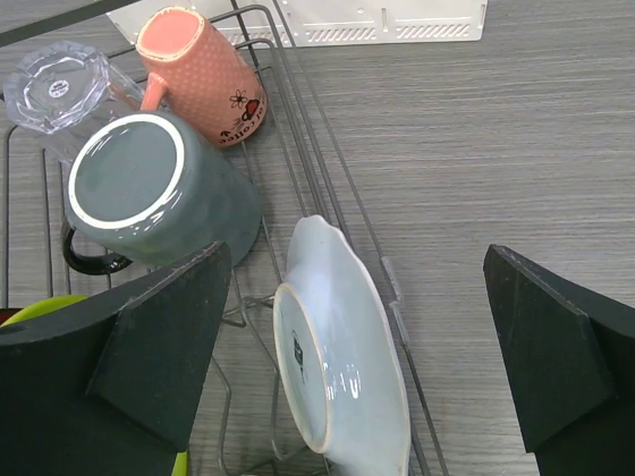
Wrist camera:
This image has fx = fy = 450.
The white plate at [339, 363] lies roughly 59 millimeters from the fingertips.
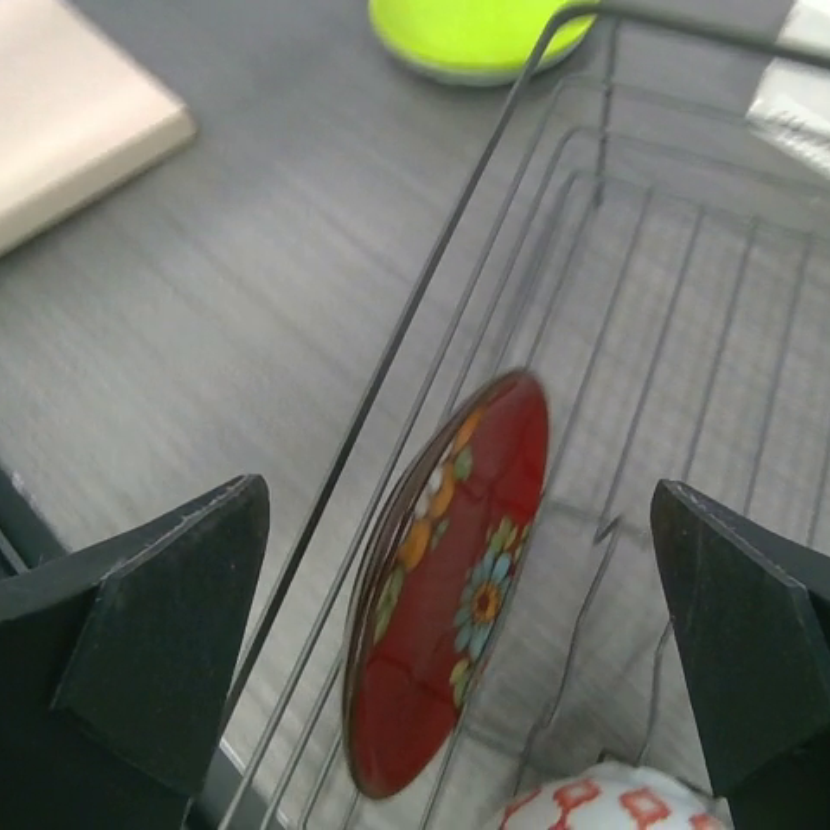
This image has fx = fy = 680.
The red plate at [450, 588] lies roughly 124 millimeters from the fingertips.
